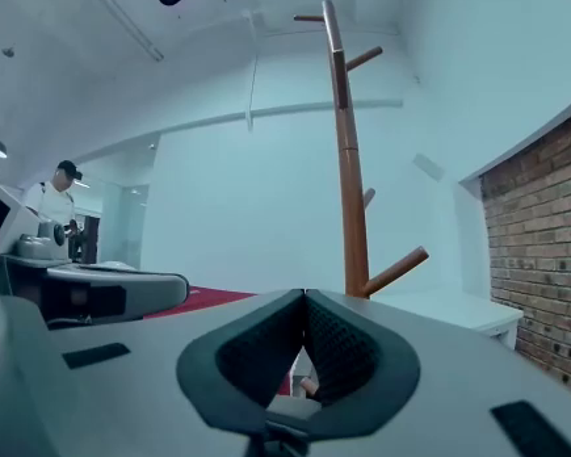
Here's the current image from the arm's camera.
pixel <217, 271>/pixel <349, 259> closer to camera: pixel <349, 259>
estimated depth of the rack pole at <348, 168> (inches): 10.8
